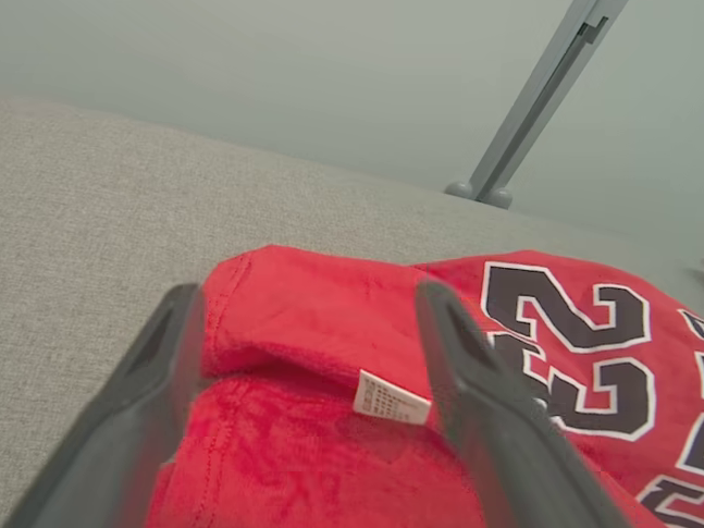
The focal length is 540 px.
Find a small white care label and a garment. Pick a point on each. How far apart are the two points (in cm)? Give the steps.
Small white care label: pixel (382, 401), depth ~ 18.9 cm
Garment: pixel (315, 495), depth ~ 18.7 cm
Gap across the image ~ 4.0 cm
Depth gap = 18.9 - 18.7 = 0.2 cm
Straight-line distance = sqrt(gap across the image**2 + depth gap**2) = sqrt(4.0**2 + 0.2**2) = 4.0 cm
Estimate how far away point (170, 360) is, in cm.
8.6
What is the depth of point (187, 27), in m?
0.617
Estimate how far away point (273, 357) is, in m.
0.208
